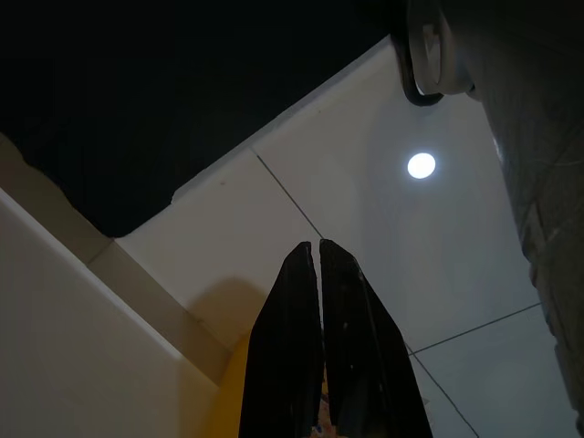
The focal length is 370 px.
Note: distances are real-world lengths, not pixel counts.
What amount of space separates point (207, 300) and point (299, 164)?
0.349 meters

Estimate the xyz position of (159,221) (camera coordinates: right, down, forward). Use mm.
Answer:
(-246, 1, 672)

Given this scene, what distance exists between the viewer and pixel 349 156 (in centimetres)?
63.2

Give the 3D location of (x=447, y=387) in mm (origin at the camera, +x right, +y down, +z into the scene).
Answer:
(399, 426, 920)

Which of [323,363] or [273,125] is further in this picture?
[273,125]

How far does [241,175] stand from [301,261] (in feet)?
1.814

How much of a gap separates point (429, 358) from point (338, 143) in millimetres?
572

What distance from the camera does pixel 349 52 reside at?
0.532m

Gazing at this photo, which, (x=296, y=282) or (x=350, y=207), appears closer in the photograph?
(x=296, y=282)

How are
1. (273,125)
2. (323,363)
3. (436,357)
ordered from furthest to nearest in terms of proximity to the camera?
(436,357), (273,125), (323,363)

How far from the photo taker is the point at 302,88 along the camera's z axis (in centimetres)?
56.2

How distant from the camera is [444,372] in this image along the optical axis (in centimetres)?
88.8

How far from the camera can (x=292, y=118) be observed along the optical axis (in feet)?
1.933

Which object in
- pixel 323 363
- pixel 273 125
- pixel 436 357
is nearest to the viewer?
pixel 323 363

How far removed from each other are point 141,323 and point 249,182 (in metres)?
0.314

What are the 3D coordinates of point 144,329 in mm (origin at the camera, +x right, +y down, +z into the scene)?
(-261, 193, 640)

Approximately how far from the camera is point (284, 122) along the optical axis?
1.940ft

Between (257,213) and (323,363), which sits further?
(257,213)

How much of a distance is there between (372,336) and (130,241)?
2.284 ft

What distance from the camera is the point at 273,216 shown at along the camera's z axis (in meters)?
0.673

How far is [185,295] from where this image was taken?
2.461 feet

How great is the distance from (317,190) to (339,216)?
2.81 inches

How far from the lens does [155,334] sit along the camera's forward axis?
654 mm
